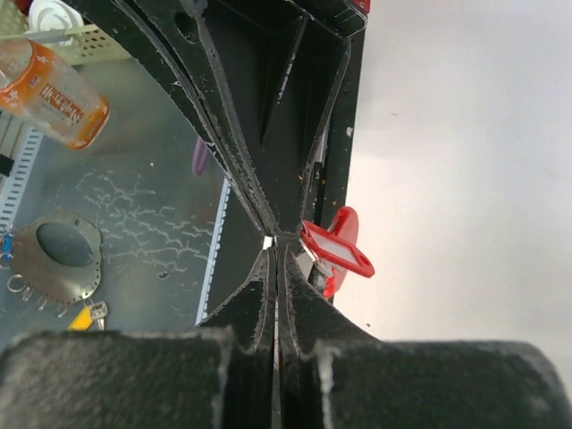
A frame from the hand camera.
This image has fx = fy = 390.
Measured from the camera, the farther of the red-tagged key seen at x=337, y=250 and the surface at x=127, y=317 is the surface at x=127, y=317.
